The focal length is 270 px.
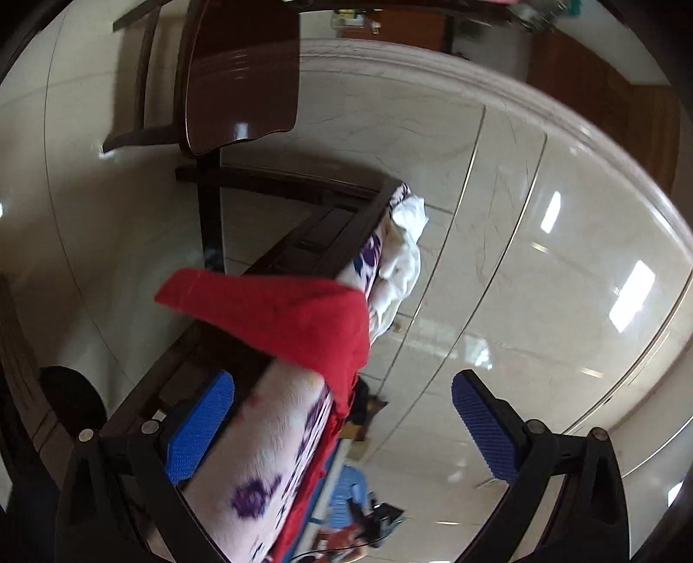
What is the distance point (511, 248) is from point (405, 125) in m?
0.475

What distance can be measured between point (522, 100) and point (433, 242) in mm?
513

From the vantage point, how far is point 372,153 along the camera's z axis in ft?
2.193

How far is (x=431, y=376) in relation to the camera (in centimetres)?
109.1

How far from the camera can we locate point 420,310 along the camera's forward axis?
0.919 m

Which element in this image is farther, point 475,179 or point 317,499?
point 317,499

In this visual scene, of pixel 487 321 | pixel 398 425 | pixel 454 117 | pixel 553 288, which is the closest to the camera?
pixel 454 117

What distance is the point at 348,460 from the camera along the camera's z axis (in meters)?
1.418

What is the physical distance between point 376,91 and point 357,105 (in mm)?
65

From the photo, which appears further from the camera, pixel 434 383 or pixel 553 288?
pixel 434 383

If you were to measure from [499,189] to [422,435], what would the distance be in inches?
55.30

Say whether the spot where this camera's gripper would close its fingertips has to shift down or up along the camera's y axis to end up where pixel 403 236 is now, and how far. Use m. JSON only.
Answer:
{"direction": "up", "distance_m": 0.107}

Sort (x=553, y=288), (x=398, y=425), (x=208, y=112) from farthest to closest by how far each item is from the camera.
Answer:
(x=398, y=425), (x=553, y=288), (x=208, y=112)

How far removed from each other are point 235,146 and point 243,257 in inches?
17.30

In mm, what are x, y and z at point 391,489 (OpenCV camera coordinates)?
(406, 1582, 1675)

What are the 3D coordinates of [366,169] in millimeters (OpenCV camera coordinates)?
(73, -350, 701)

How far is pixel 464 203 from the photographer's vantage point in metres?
0.666

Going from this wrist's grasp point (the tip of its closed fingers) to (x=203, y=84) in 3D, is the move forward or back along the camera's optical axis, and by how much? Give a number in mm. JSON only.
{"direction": "forward", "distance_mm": 168}

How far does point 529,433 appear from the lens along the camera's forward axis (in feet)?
0.201

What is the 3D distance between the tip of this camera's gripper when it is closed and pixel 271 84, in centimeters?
63.3

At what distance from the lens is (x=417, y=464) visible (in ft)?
5.564

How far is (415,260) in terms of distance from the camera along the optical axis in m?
0.328

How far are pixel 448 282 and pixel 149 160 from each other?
40.90 inches

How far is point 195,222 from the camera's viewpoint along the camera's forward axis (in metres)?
0.920

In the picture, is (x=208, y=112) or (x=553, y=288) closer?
(x=208, y=112)

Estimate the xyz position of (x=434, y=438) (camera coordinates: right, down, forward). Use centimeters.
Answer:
(57.3, 89.8, 139.0)

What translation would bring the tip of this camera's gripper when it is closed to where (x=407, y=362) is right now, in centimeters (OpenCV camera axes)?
(28.3, 26.7, 95.5)
